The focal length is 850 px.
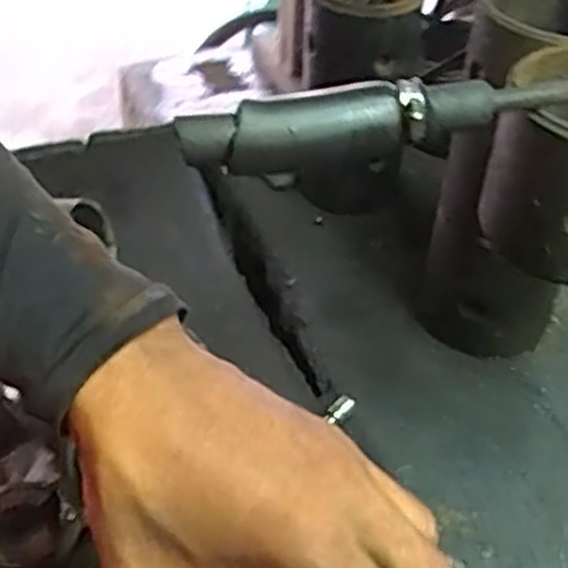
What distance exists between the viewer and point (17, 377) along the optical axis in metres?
0.29

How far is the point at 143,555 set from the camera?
27.9 cm

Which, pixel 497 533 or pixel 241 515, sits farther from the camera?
pixel 497 533

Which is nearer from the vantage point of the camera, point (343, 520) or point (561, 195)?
point (343, 520)

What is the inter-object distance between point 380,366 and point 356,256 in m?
0.10

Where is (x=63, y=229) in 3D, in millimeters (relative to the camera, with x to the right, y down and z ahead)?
(-78, -19, 307)

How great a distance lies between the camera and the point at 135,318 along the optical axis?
290 millimetres

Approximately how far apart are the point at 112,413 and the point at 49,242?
0.214 ft

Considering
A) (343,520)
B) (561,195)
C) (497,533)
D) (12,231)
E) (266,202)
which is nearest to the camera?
(343,520)

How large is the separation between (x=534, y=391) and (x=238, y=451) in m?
0.31

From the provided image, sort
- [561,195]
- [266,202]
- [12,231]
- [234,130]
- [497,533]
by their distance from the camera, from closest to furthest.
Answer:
[12,231] → [234,130] → [561,195] → [497,533] → [266,202]

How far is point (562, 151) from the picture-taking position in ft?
1.15

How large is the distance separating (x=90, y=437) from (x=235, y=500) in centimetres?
5.1

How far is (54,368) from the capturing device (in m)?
0.28

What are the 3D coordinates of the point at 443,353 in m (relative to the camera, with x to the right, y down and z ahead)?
(0.107, 0.046, 0.560)

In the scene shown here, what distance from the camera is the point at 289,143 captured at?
12.74 inches

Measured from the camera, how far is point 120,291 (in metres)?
0.30

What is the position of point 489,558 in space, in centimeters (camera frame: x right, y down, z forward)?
(11.0, 14.7, 44.8)

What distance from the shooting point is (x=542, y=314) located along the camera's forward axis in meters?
0.51

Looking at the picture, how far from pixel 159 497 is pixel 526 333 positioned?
32.0cm

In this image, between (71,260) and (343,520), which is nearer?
(343,520)

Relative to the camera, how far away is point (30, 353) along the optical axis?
28.3 cm

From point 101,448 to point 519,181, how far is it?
21.4 centimetres
